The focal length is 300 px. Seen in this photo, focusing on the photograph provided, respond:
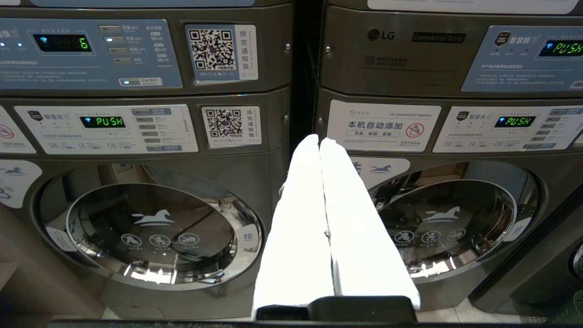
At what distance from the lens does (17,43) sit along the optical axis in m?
0.41

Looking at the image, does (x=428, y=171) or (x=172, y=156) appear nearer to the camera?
(x=172, y=156)

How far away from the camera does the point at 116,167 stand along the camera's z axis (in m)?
0.59

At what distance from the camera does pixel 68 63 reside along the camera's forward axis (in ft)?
1.42

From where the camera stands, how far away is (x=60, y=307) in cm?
106.0

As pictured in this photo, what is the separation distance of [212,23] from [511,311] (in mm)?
1448

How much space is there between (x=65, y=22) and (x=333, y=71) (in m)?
0.38

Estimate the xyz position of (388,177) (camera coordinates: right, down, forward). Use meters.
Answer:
(0.209, 0.023, 0.634)

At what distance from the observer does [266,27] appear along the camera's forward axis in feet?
1.40

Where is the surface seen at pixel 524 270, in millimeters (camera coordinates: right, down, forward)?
(766, 340, 969)

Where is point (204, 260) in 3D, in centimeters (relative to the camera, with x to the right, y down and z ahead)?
(-24.8, 26.9, 86.5)

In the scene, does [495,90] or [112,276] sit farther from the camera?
[112,276]

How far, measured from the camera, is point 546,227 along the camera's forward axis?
85.3cm

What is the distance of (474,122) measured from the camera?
1.750 feet

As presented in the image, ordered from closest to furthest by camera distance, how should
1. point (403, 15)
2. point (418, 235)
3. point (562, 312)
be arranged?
point (403, 15), point (418, 235), point (562, 312)

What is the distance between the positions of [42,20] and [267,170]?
1.356 ft

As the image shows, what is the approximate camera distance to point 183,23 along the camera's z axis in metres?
0.41

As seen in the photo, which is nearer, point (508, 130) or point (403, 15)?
point (403, 15)

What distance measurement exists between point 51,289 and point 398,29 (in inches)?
47.96

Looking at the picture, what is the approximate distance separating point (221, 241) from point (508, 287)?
1015 millimetres

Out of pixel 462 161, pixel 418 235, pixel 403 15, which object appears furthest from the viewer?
pixel 418 235

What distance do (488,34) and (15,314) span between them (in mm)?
1617

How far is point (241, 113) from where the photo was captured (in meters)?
0.52
